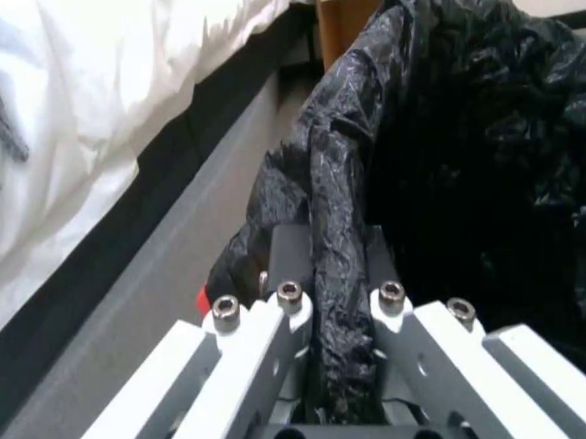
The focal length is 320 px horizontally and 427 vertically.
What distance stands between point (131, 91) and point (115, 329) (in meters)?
0.23

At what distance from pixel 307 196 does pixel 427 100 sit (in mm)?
76

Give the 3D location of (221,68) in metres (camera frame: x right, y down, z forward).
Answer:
(-0.151, -0.239, 0.660)

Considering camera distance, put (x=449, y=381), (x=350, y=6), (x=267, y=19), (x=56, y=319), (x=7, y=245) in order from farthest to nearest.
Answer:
(x=350, y=6) → (x=267, y=19) → (x=56, y=319) → (x=7, y=245) → (x=449, y=381)

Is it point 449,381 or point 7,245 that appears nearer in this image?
point 449,381

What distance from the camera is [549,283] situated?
18.5 cm

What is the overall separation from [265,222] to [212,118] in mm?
544

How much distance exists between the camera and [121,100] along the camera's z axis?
0.37 m

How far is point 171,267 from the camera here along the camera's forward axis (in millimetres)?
494

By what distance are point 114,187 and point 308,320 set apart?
374 mm

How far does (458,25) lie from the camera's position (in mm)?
142

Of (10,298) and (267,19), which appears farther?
(267,19)

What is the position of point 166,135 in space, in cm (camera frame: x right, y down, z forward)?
(-20.2, -10.1, 50.1)

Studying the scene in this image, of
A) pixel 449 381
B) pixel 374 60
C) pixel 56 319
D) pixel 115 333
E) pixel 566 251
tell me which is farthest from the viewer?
pixel 115 333

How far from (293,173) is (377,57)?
0.05 meters

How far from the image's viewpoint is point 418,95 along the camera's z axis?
14.9cm

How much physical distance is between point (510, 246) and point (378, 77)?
0.418 ft

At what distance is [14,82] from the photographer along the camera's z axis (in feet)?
0.89

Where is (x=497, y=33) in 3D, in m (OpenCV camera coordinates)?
(0.099, -0.068, 0.149)

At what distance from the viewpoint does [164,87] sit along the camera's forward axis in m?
0.43

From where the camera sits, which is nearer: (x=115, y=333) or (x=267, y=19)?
(x=115, y=333)

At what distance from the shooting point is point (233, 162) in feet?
2.16

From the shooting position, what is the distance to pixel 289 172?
0.433 ft
